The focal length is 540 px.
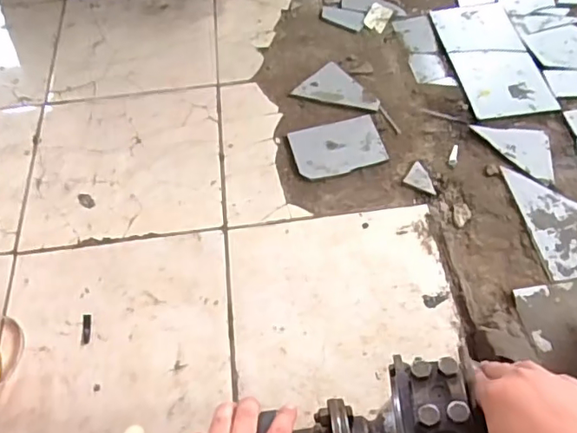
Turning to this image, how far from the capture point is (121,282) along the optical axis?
3.257ft

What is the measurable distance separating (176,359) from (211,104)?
0.549 m

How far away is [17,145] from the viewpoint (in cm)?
114.8

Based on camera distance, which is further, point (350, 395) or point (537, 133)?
point (537, 133)

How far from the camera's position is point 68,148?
3.740 feet

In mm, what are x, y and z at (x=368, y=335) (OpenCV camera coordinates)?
(136, 202, 915)

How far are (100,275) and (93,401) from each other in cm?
22.3

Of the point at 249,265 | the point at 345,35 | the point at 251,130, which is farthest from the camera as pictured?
the point at 345,35

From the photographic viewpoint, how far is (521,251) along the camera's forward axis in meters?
0.969

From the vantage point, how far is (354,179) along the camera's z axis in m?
1.075

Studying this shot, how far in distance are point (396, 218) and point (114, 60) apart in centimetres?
73.6

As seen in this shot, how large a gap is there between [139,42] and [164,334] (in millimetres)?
706

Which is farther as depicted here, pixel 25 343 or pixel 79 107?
pixel 79 107

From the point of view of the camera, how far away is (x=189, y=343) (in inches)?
36.65

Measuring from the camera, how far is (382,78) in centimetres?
119.2

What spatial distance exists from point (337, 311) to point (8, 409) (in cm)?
55.0

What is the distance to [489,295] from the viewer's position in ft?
3.065

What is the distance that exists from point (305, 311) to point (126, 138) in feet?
1.748

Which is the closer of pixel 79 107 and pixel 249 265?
pixel 249 265

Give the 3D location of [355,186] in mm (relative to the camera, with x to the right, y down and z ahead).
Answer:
(132, -58, 1066)

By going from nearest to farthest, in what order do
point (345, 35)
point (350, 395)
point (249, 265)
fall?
point (350, 395) < point (249, 265) < point (345, 35)

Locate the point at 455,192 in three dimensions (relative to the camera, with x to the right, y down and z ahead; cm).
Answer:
(32.5, -4.7, 104.8)

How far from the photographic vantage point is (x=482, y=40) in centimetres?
122.0
